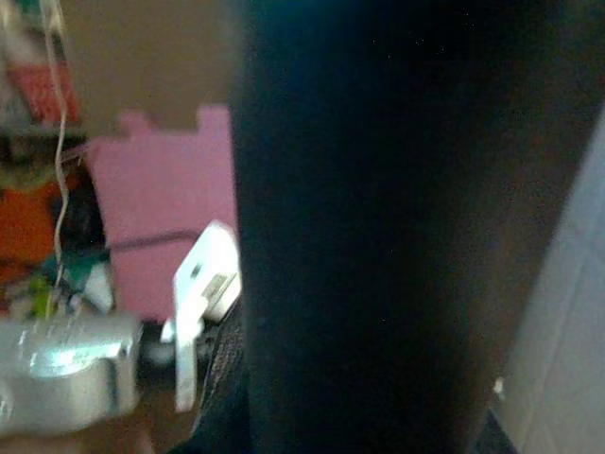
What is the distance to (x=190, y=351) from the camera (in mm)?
251

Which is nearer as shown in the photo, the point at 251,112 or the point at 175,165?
the point at 251,112

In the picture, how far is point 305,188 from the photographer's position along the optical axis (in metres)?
0.061

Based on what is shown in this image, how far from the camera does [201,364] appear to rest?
0.258 m

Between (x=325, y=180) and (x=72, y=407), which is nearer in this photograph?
(x=325, y=180)

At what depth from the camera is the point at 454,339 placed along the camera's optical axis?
61mm

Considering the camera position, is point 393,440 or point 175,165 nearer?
point 393,440

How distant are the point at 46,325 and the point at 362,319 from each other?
0.268 meters

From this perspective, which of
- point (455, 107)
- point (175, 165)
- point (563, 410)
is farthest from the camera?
point (175, 165)

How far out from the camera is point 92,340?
0.817 feet

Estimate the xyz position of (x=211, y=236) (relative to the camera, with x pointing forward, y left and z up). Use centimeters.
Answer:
(26.0, 6.1, -1.0)

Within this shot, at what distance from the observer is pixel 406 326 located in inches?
2.44

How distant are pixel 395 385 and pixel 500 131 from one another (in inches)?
1.65

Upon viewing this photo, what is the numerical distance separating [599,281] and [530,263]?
1.257ft

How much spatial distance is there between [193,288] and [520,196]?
8.84 inches

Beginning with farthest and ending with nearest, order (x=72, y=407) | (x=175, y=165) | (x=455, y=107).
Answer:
(x=175, y=165)
(x=72, y=407)
(x=455, y=107)

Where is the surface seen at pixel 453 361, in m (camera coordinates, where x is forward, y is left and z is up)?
(0.061, -0.024, -0.022)

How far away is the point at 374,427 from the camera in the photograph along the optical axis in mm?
62

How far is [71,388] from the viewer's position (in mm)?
241

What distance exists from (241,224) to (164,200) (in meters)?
0.554

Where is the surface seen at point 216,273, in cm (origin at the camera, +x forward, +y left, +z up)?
(24.7, 5.4, -3.3)

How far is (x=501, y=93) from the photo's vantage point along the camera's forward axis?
0.179ft
